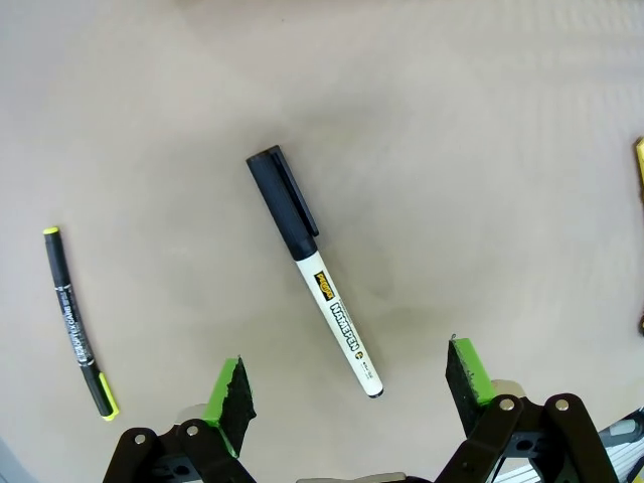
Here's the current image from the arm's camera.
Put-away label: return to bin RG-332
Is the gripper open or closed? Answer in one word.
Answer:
Open
Figure out whether the spot at pixel (472, 415) or the spot at pixel (450, 112) is nearer the camera.
Answer:
spot at pixel (472, 415)
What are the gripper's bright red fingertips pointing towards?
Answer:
The gripper's fingertips are green and black, not red.
Estimate depth: the counter @ (483, 151). Use cm. Digits only.
Answer:
16.0
Tell me the distance from the viewpoint to the white marker @ (319, 277). Use cm. Digits only.
Answer:
17.1
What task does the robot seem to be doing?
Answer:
Picking up a marker
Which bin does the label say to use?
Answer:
Bin RG-332
